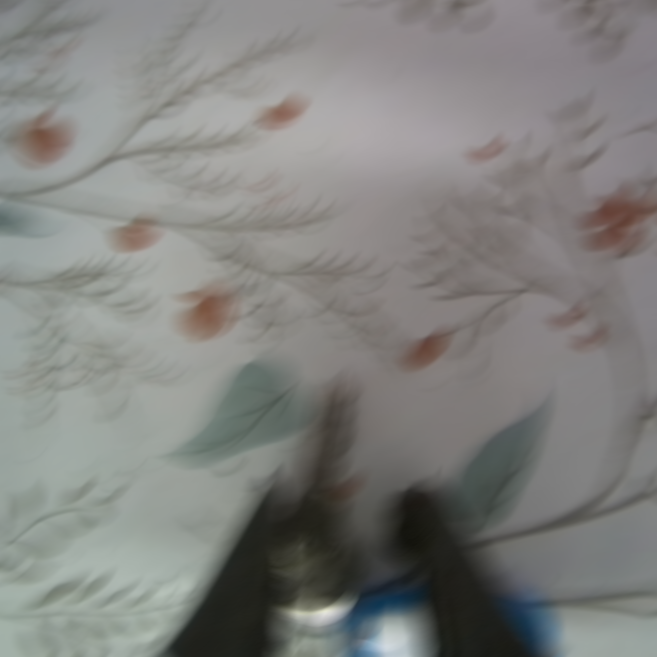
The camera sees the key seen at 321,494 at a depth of 99 millimetres.
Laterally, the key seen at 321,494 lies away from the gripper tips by 7 millimetres left.
